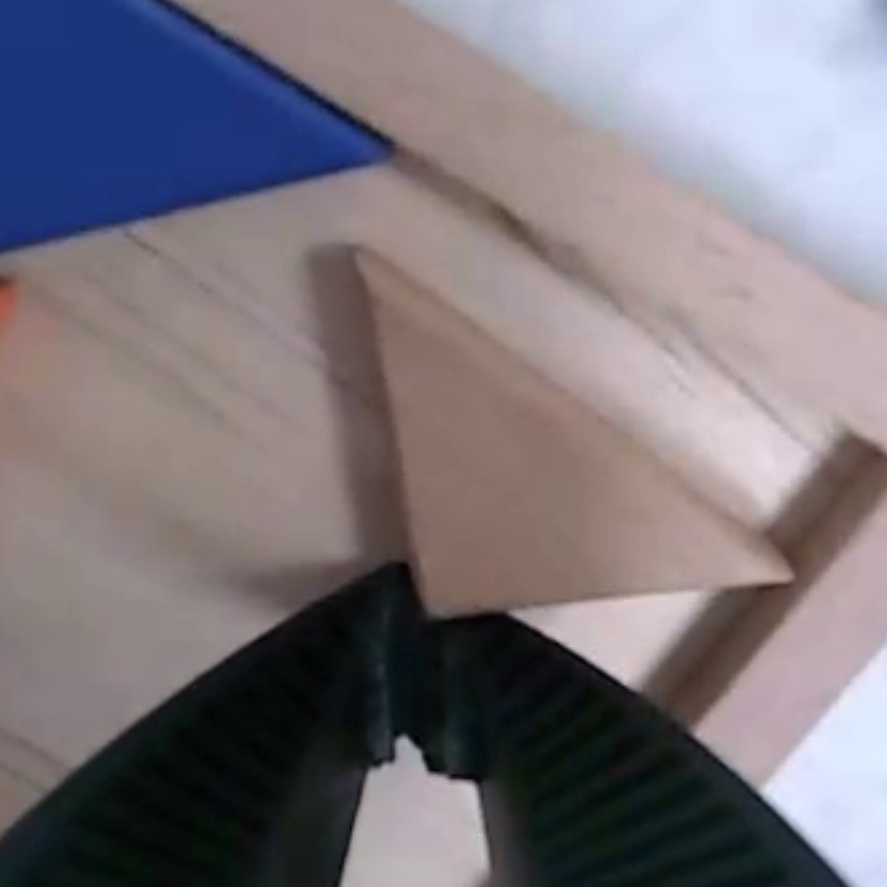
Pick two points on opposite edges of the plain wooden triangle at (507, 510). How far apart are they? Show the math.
Physical size ≈ 2.4 cm
Opposite edges: (434, 611), (584, 404)
Size in the image = √((584 − 434)² + (611 − 404)²) = 256 px
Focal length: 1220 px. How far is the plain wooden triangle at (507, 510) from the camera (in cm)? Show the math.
Distance = focal length × physical size ÷ size in the image = 1220 × 2.4 ÷ 256 = 11.4 cm
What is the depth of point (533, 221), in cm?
10.4
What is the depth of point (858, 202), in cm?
11.4
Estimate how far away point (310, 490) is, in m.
0.125
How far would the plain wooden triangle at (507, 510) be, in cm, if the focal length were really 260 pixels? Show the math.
Distance = focal length × physical size ÷ size in the image = 260 × 2.4 ÷ 256 = 2.4 cm
